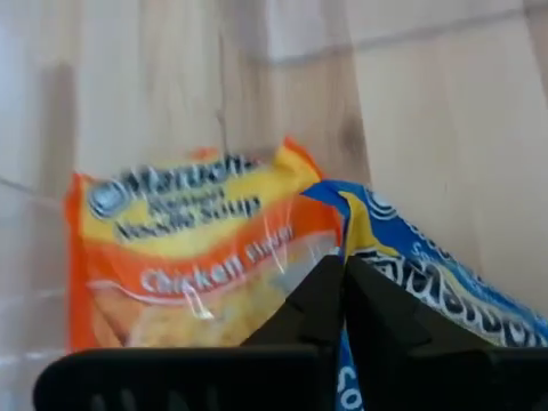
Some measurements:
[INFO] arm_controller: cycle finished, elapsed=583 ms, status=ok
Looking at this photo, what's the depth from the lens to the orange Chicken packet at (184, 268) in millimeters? 180
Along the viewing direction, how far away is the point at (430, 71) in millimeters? 202
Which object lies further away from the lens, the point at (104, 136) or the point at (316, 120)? point at (104, 136)
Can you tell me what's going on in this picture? A black gripper is over a blue packet lying next to an orange and yellow packet of chicken flavor noodle soup on a light wooden surface.
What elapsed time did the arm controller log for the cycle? 583 ms
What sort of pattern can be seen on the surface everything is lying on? It has pale wood grain in plank-like strips, with a darker knot.
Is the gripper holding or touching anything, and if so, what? It seems to be at the blue packet
